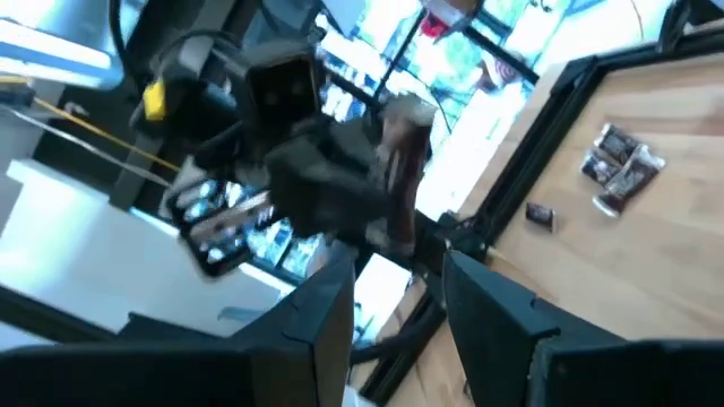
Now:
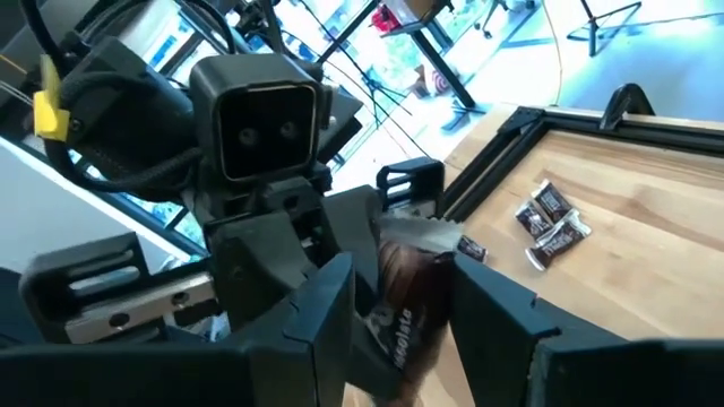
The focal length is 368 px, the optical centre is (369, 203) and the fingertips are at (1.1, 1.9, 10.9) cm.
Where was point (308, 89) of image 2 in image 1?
[305, 60]
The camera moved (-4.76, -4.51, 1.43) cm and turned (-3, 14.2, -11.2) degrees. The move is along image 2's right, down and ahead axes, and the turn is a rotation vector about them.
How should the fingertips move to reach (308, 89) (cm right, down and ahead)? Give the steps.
Match in image 1: (305, 60)
Lens distortion: small
Without the rotation = (305, 60) rotated by (3, -14.2, 11.2) degrees = (237, 6)
Disparity in y = 6 - 89 = -83 px
Pixels from centre = 6 - 203 = -197 px
Depth = (focal length * move down - pixels from centre * move ahead) / disparity = (368 * (-4.51) - (-197) * 1.43) / (-83) = (-1659.68 - (-281.71)) / (-83) = -1377.97 / (-83) = 16.6 cm
Right of the camera = (x - centre x) * depth / focal length = (308 - 369) * 16.6 / 368 = -2.8 cm
Down from the camera = (y - centre y) * depth / focal length = (89 - 203) * 16.6 / 368 = -5.1 cm
Offset = (right, down, depth) - fingertips = (-2.8, -5.1, 16.6) - (1.1, 1.9, 10.9) = (-3.9, -7.0, 5.7) cm
Between the fingers? no
